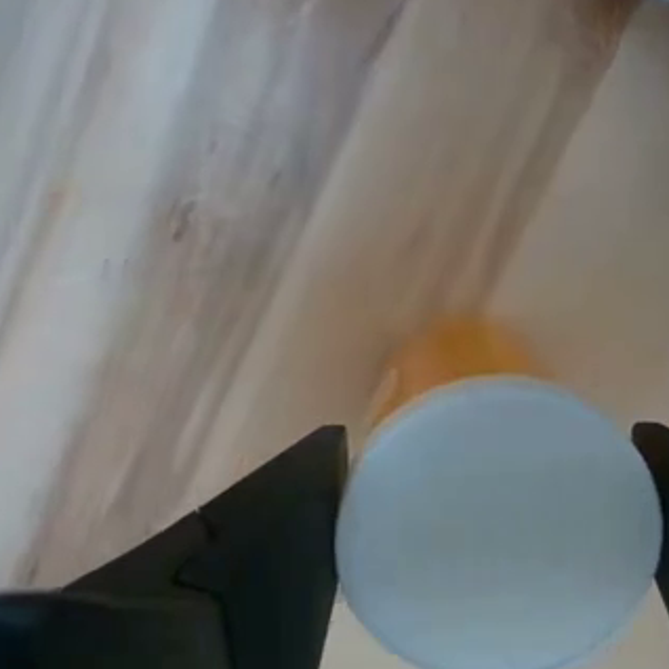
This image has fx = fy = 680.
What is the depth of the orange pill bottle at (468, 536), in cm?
8.7
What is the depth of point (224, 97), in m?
0.15
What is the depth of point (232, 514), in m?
0.07
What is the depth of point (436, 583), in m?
0.09
